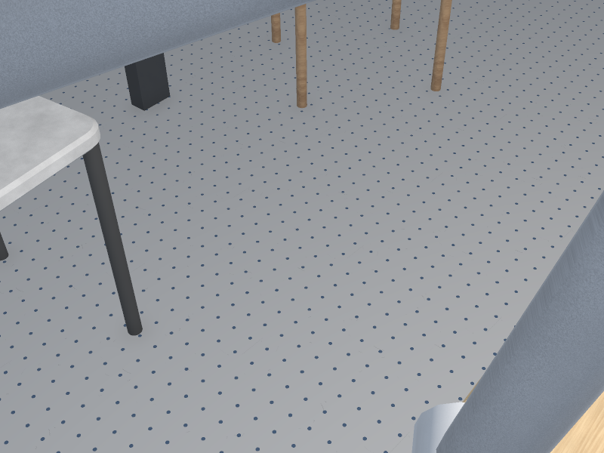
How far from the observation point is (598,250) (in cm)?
25.7

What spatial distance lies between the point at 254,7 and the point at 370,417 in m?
1.116

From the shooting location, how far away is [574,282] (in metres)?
0.270

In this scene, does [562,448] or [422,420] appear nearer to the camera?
[422,420]

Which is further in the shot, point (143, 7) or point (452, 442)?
point (452, 442)

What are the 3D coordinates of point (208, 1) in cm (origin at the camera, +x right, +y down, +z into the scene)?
(-2.6, -6.4, 20.7)

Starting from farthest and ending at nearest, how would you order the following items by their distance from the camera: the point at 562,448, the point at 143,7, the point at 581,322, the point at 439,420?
1. the point at 562,448
2. the point at 439,420
3. the point at 581,322
4. the point at 143,7

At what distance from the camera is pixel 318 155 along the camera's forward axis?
1.817 meters

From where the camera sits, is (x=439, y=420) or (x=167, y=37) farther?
(x=439, y=420)

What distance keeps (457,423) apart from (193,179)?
4.760 feet

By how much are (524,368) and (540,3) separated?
2.397 meters

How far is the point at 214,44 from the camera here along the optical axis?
88.86 inches

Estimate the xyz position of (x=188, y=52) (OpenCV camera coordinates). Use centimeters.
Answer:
(-34.3, -52.5, 222.3)

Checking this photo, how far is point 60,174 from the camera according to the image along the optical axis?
1771 millimetres

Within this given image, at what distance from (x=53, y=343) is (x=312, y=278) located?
51.2cm

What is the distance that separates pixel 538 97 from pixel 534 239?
1.949 ft

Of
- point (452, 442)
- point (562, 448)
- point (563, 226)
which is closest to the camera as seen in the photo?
point (452, 442)

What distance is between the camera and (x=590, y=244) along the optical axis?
0.855 ft

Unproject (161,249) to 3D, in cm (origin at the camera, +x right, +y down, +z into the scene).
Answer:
(-29.8, 4.9, 156.9)

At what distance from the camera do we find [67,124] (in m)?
1.102

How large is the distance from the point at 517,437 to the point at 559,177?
152.6 cm

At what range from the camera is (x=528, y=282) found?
1482 millimetres

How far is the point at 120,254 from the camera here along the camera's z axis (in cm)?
125.7
